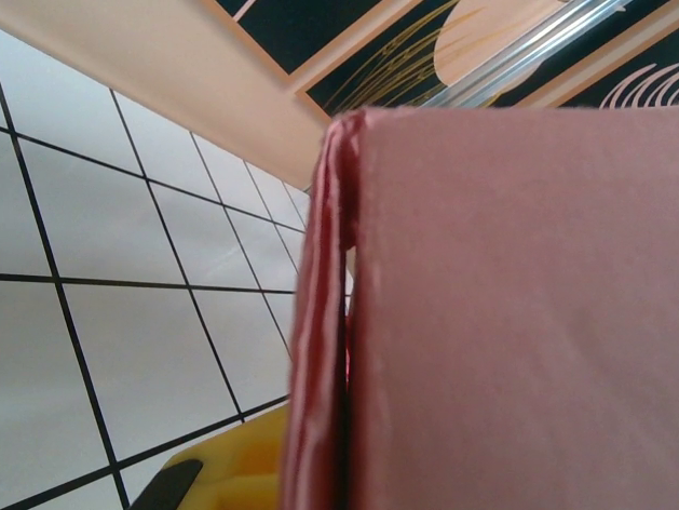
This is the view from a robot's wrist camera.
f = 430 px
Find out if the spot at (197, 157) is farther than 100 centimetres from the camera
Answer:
no
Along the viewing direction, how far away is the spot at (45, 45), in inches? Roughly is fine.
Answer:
13 inches from the camera.
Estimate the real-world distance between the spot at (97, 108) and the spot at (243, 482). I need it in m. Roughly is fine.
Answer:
Close to 0.36 metres.
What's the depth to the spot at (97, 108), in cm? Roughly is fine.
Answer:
Its depth is about 34 centimetres.
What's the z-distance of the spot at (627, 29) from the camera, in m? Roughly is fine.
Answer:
The camera is 0.64 metres from the spot at (627, 29).
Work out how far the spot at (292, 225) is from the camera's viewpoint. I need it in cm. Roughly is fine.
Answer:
I'd say 58 centimetres.
